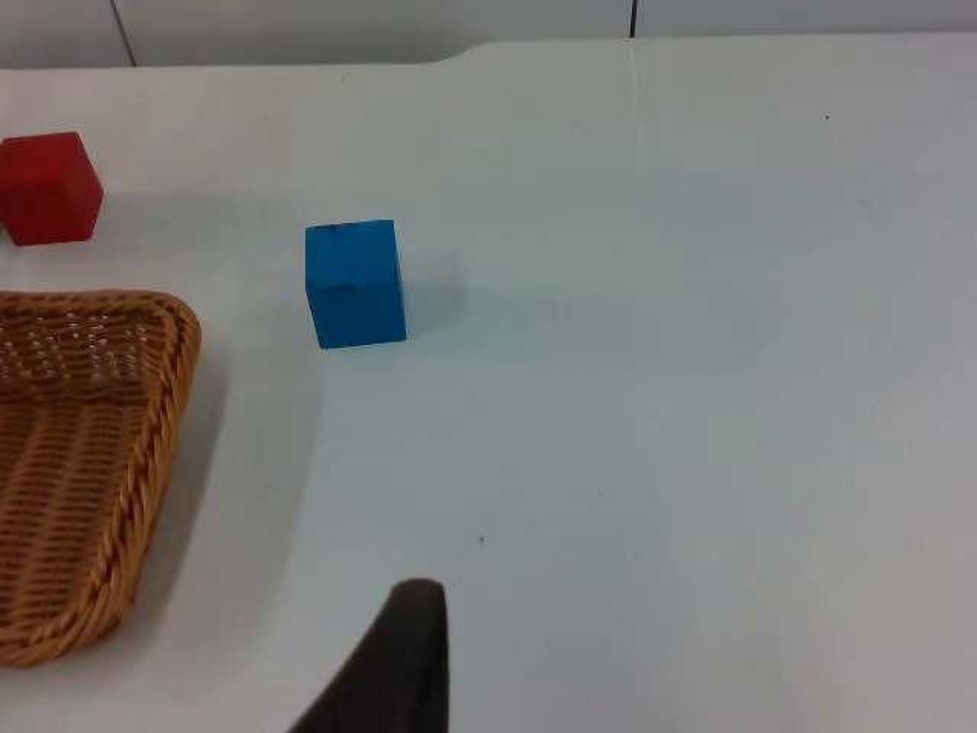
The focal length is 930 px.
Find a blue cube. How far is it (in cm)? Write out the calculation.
Position in the image: (356, 283)
Opposite edges: (347, 223), (360, 346)
Span in the image = √((360 - 347)² + (346 - 223)²) = 124 px
True span ≈ 6.9 cm
Distance from the camera = focal length · true span / span in the image = 930 · 6.9 / 124 = 51.8 cm
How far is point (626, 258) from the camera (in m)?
0.57
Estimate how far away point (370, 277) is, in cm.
49.4
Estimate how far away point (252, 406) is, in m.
0.50
